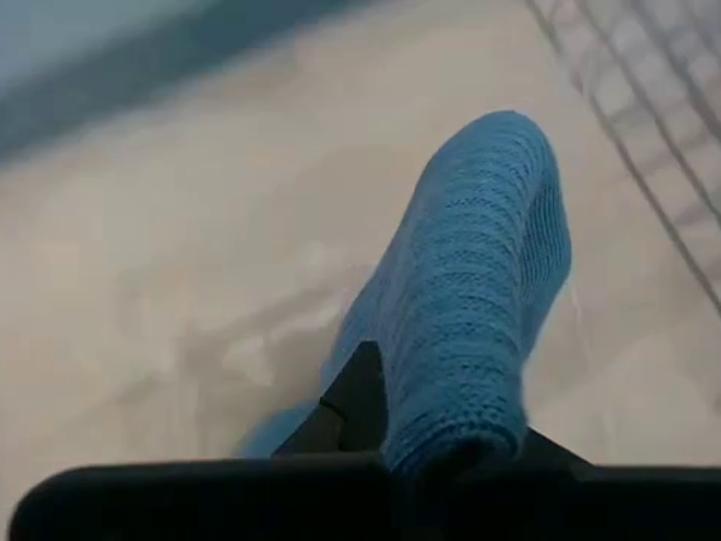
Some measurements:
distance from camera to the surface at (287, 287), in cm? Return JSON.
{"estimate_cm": 21.2}
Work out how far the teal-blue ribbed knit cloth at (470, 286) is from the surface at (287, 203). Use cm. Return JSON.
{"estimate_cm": 15.4}
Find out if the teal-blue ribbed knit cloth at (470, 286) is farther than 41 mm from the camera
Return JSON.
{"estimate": true}
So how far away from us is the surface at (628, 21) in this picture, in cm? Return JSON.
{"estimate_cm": 25.1}
